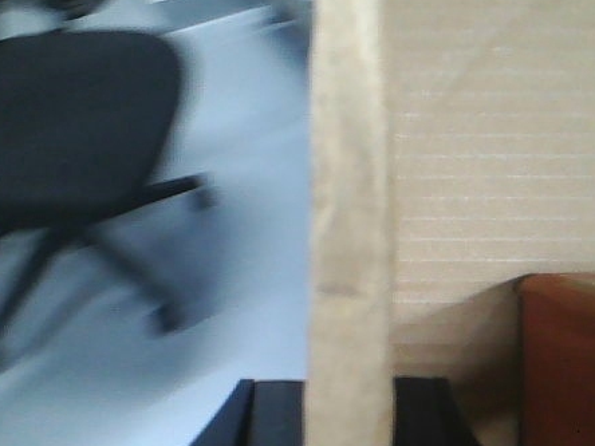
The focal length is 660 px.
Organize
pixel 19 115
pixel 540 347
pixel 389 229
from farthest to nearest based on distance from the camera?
pixel 19 115, pixel 540 347, pixel 389 229

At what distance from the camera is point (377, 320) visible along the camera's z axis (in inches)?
3.04

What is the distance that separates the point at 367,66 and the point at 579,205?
0.627 ft

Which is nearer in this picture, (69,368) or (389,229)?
(389,229)

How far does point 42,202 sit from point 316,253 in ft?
3.02

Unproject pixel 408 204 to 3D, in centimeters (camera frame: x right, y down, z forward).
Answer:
(4.2, -0.7, 24.8)

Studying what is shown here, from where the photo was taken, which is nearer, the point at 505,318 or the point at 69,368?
the point at 505,318

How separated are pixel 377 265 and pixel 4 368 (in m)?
1.16

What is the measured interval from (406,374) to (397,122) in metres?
0.09

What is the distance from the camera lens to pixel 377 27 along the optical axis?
0.08 m

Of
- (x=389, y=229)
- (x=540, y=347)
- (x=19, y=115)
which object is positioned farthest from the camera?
(x=19, y=115)

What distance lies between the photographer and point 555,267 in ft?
0.79

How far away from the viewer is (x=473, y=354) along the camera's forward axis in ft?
0.81

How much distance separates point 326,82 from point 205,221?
1203 mm

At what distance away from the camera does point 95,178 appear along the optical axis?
949 mm

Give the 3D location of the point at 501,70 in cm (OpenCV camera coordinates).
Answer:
(7.6, -5.7, 24.4)

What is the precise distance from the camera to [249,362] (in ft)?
3.62

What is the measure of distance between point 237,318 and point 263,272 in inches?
3.91

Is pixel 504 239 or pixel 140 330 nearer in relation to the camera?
pixel 504 239

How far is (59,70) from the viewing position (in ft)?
3.44

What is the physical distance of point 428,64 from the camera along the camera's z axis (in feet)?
0.81

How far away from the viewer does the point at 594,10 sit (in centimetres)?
24.3

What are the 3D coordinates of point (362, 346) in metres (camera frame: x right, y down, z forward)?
(0.008, 0.014, 0.077)
